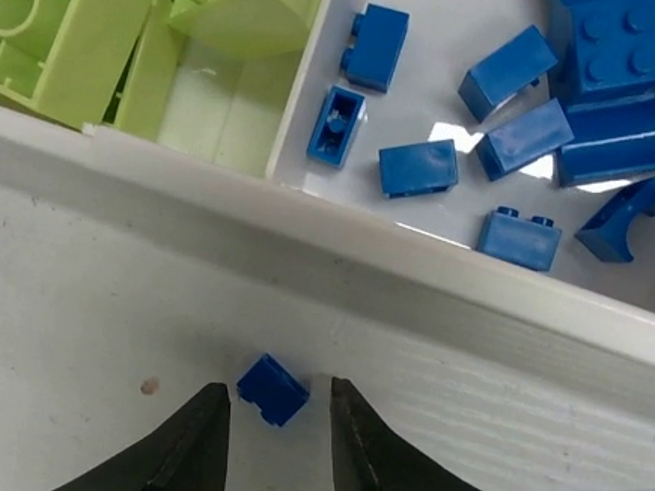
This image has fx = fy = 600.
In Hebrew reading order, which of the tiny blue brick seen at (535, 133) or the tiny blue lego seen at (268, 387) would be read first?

the tiny blue brick

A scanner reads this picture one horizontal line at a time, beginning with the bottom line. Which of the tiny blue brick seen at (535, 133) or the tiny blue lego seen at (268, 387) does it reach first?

the tiny blue lego

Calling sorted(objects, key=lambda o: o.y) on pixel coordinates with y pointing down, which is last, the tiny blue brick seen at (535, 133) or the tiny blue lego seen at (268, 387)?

the tiny blue lego

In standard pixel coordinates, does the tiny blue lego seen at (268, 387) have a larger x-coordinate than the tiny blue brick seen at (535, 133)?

no

